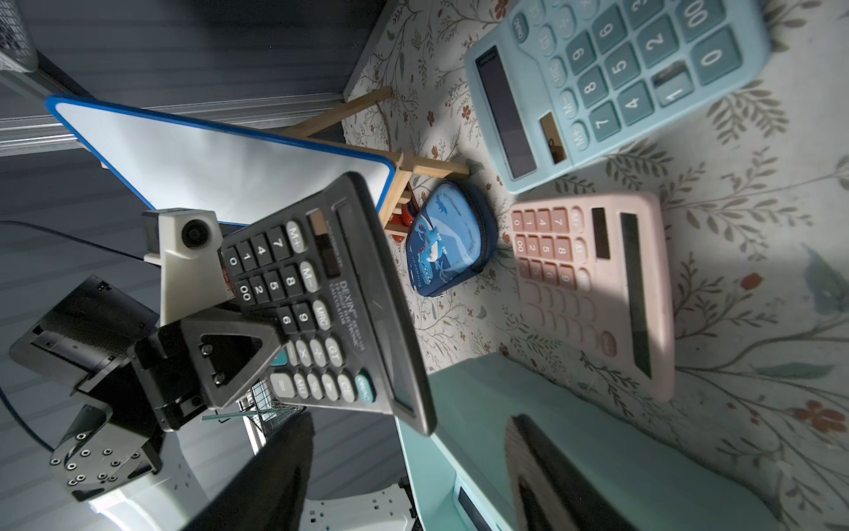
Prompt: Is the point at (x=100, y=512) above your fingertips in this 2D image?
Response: No

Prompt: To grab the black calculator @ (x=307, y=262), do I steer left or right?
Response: Left

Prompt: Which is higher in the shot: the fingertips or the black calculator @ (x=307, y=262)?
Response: The black calculator @ (x=307, y=262)

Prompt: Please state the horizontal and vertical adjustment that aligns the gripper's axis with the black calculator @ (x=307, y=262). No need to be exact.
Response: Left: 5 centimeters; up: 2 centimeters

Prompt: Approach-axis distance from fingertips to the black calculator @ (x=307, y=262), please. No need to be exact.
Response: 7 centimeters

